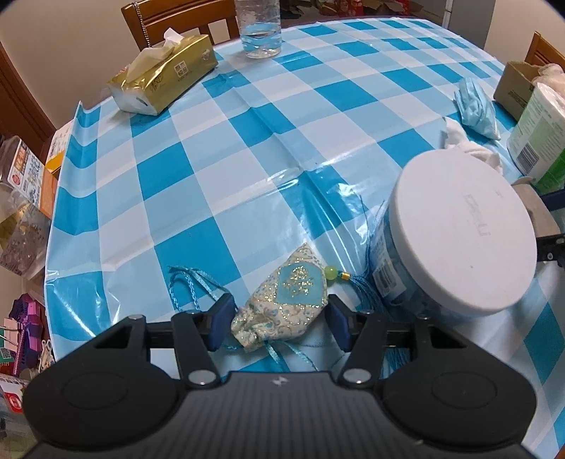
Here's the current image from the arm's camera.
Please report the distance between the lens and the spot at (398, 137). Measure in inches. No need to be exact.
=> It's roughly 9 inches from the lens.
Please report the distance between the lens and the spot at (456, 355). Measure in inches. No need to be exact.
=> It's roughly 2 inches from the lens.
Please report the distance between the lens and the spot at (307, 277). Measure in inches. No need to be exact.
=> It's roughly 6 inches from the lens.
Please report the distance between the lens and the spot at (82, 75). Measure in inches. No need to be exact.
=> It's roughly 46 inches from the lens.
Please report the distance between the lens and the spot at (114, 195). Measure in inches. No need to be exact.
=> It's roughly 9 inches from the lens.
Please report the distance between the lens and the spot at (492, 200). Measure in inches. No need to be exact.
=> It's roughly 4 inches from the lens.
